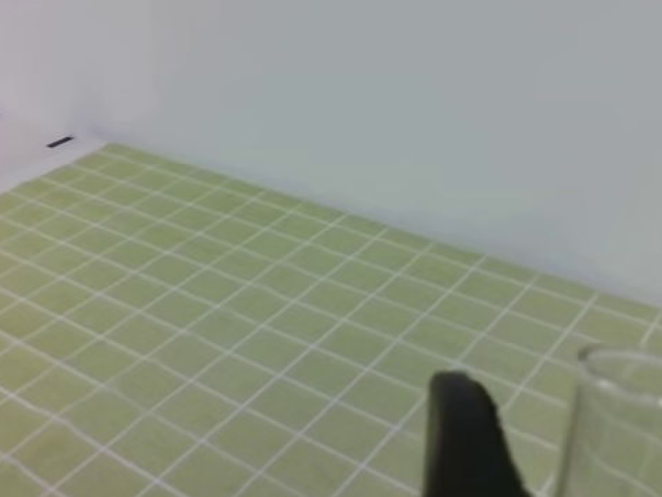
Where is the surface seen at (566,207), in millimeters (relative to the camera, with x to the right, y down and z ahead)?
(180, -31, 666)

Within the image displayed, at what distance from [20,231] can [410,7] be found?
40.4 cm

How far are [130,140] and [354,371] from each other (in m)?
0.466

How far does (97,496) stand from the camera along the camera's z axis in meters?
0.494

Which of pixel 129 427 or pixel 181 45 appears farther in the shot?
pixel 181 45

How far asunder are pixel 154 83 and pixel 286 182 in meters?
0.178

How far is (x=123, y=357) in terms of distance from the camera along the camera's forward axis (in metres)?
0.608

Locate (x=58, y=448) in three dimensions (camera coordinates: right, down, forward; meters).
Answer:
(-0.171, 0.126, 0.529)

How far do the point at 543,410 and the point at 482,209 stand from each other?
0.208 meters

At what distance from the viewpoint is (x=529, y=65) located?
63.0 cm

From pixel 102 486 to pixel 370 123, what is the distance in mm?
381

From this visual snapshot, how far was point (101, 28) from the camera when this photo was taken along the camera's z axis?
87.8 centimetres

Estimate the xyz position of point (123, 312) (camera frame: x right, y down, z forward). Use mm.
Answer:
(-161, 50, 657)

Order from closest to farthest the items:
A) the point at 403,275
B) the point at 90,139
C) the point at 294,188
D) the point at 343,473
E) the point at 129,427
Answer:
the point at 343,473
the point at 129,427
the point at 403,275
the point at 294,188
the point at 90,139

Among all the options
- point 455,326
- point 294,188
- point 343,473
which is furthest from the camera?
point 294,188

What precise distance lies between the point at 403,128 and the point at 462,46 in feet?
0.301

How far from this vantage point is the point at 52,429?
1.787 ft

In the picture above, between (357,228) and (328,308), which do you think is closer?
(328,308)

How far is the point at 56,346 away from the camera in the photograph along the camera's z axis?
621 millimetres

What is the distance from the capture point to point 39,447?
1.740 feet

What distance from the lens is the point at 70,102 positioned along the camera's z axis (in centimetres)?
96.6

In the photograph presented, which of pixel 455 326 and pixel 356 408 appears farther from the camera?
pixel 455 326

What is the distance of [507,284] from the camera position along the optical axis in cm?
68.1
